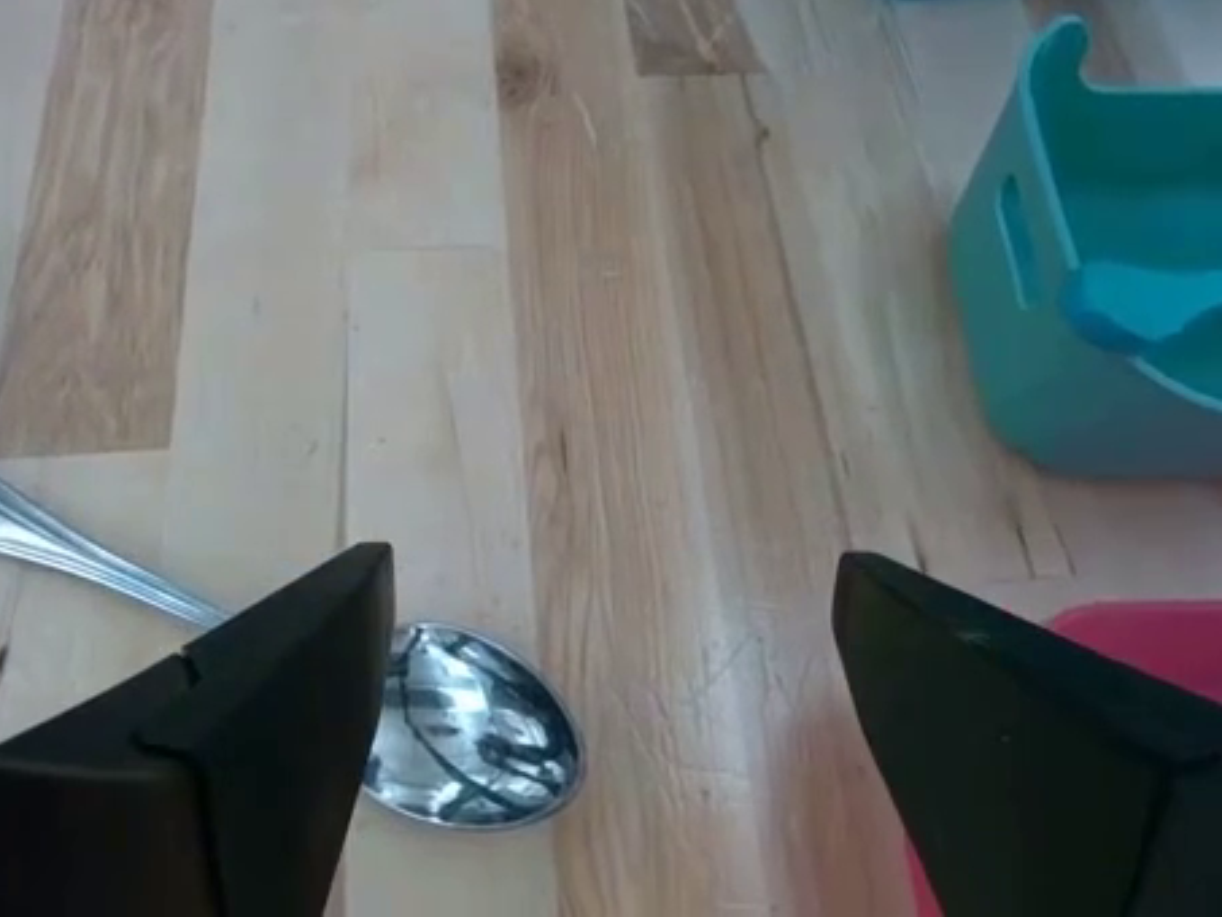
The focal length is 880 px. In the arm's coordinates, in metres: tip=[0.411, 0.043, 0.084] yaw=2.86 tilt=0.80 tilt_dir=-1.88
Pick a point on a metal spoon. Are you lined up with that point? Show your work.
Metal spoon: at (443, 732)
Where the gripper would land if lowered straight down: (575, 700)
Gap right in the image ≈ -0.028 m
Gap up in the image ≈ -0.009 m
Image right, in the arm's axes = (cos(yaw), sin(yaw)) = (cos(2.86), sin(2.86)) = (-0.961, 0.278)
Image up, in the arm's axes = (-sin(yaw), cos(yaw)) = (-0.278, -0.961)
Move = gap right · image right + gap up · image up = -0.028 · (-0.961, 0.278) + (-0.009) · (-0.278, -0.961) = (0.029, 0.001) m
Target = tip + move = (0.411, 0.043) + (0.029, 0.001) = (0.440, 0.044) m
Distance to move = √(0.029² + 0.001²) = 0.029 m
Lined up (within 0.02 m)? 0.029 ≥ 0.02, so no
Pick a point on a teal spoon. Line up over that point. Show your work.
Teal spoon: at (1212, 281)
Where the gripper would land if lowered straight down: (575, 700)
Gap right in the image ≈ 0.134 m
Gap up in the image ≈ 0.078 m
Image right, in the arm's axes = (cos(yaw), sin(yaw)) = (cos(2.86), sin(2.86)) = (-0.961, 0.278)
Image up, in the arm's axes = (-sin(yaw), cos(yaw)) = (-0.278, -0.961)
Move = gap right · image right + gap up · image up = 0.134 · (-0.961, 0.278) + 0.078 · (-0.278, -0.961) = (-0.150, -0.038) m
Target = tip + move = (0.411, 0.043) + (-0.150, -0.038) = (0.261, 0.005) m
Distance to move = √((-0.150)² + (-0.038)²) = 0.155 m
Already lined up (within 0.02 m)? 0.155 ≥ 0.02, so no
